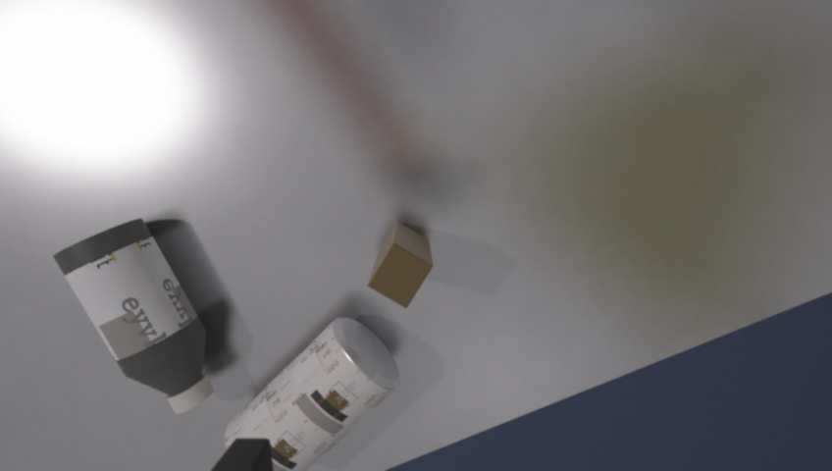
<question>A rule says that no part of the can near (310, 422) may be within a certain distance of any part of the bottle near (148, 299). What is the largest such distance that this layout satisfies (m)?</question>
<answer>0.025m.</answer>
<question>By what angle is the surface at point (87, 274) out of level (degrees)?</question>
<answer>2°.</answer>
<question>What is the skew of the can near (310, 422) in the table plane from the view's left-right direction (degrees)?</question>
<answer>45°.</answer>
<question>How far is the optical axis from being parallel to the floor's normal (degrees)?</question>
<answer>10°.</answer>
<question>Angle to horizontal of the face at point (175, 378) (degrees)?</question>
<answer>38°.</answer>
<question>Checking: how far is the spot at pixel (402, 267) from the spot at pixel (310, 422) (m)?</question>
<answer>0.130m.</answer>
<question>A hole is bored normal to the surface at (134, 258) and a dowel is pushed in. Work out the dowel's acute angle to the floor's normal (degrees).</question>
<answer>56°.</answer>
